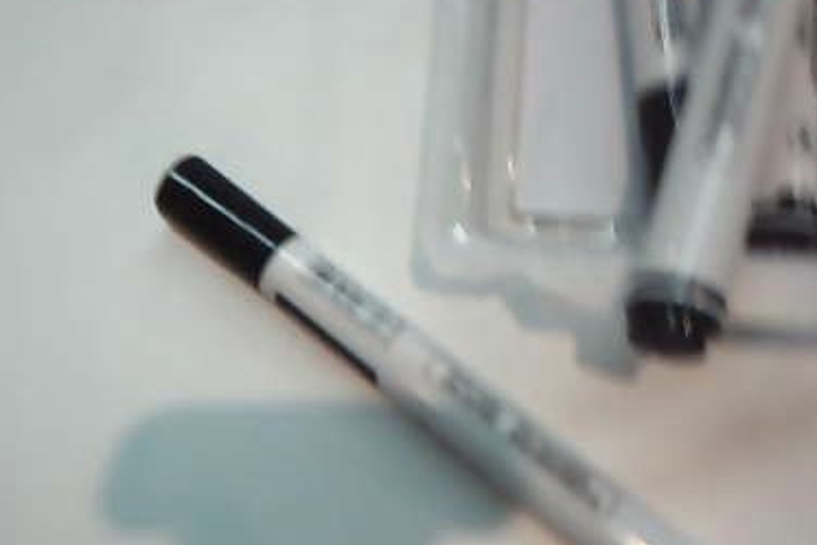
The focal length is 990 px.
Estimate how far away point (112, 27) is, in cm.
23.6
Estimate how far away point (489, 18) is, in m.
0.219
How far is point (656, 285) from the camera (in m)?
0.162
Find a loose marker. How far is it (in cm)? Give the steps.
Pixel: (450, 403)
Edges: (427, 430), (471, 373)
Span in pixels = √((471 − 427)² + (430 − 373)²) = 72 px
Real span ≈ 1.5 cm
Distance = focal length × real span ÷ span in pixels = 990 × 1.5 ÷ 72 = 20.6 cm
